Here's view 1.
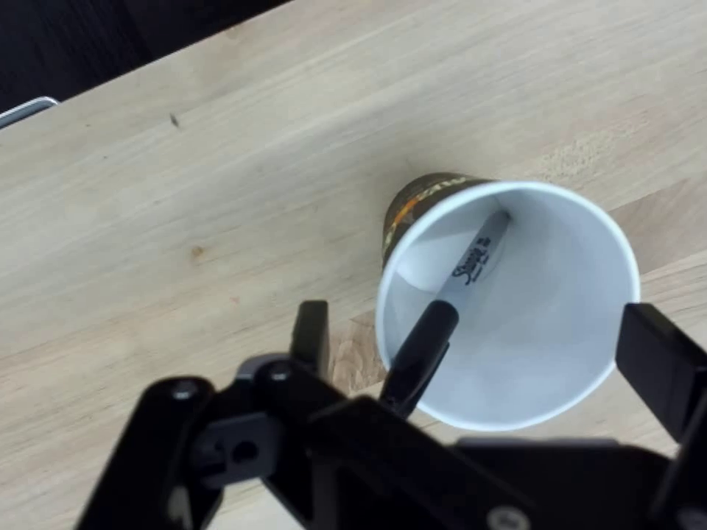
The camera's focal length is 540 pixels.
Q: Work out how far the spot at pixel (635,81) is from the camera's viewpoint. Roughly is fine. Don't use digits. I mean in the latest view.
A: twenty-six centimetres
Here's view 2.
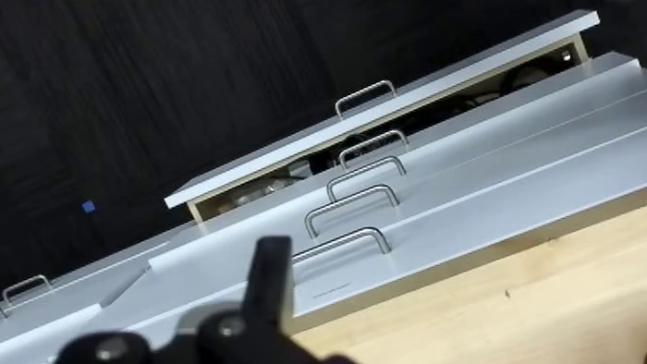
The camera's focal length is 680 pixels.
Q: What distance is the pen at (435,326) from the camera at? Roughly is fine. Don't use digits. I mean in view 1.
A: eighteen centimetres
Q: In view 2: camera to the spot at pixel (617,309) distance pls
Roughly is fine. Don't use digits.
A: forty-seven centimetres
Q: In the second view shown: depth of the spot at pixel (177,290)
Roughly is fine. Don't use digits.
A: eighty-one centimetres
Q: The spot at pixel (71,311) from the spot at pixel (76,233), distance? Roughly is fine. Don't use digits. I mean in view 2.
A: sixty-two centimetres
